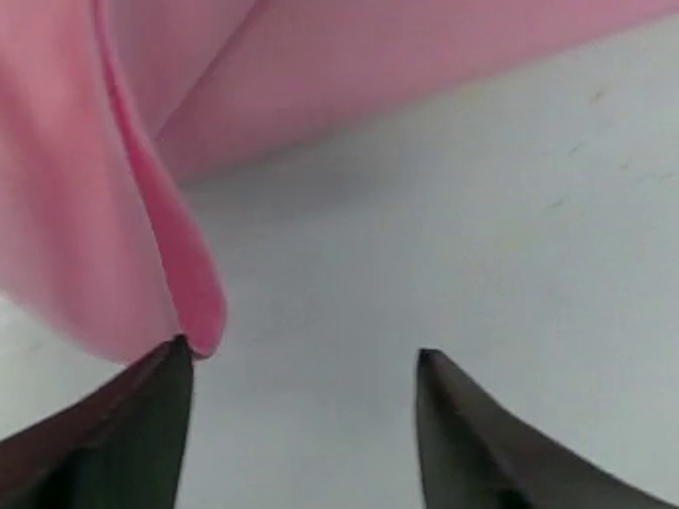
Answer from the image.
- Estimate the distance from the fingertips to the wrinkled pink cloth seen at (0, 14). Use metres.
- 0.115 m in a straight line.
